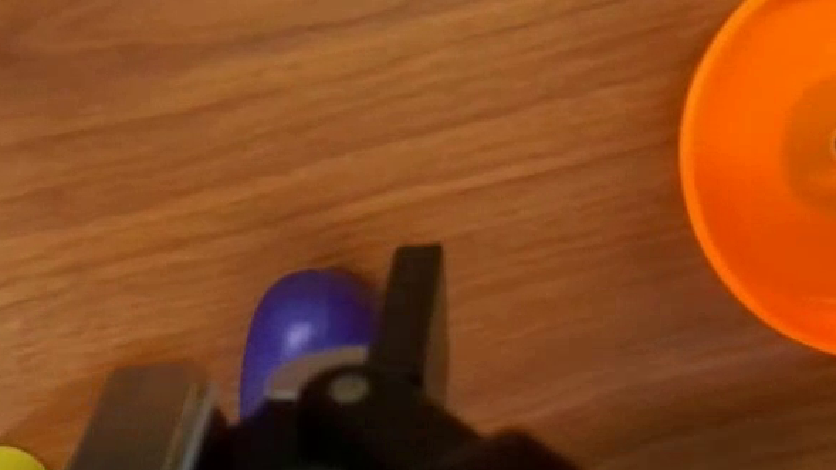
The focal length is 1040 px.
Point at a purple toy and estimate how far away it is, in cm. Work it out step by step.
Pixel: (315, 311)
Endpoints: (243, 360), (367, 286)
Size in pixels = sqrt((367 - 243)^2 + (360 - 286)^2) = 144 px
Real size: about 3.4 cm
Depth = focal length * real size / size in pixels = 1040 * 3.4 / 144 = 24.6 cm
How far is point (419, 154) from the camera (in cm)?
26.6
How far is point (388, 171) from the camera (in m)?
0.27
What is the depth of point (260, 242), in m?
0.27
